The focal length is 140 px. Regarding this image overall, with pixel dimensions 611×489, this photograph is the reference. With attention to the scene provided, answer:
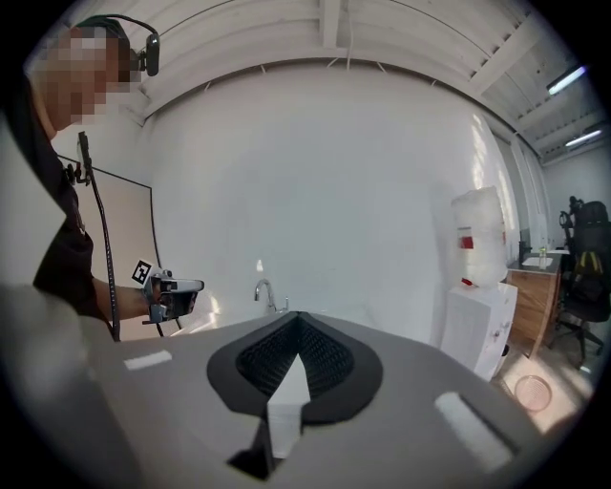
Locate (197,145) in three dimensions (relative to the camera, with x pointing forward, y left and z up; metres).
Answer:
(0.824, 0.783, 0.722)

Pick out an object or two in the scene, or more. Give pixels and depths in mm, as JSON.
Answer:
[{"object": "faucet", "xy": [271, 302], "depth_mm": 714}]

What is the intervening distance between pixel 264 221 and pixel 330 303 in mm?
582

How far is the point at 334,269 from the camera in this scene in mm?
755

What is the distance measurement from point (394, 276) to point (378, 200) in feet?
1.471

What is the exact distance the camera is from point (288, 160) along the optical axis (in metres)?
0.786

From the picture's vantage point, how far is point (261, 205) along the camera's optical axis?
78.6cm

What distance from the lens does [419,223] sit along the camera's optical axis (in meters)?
0.733

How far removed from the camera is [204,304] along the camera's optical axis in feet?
2.583

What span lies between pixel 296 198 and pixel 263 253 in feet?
1.171

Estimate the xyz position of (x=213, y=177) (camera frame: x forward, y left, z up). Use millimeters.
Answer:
(807, 571, 419)

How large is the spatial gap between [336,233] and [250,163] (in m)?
0.663

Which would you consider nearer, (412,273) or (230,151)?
(412,273)

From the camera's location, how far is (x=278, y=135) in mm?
795

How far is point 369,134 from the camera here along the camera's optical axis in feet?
2.512

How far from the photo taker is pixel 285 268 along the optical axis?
2.522 ft

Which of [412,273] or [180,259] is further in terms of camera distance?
[180,259]
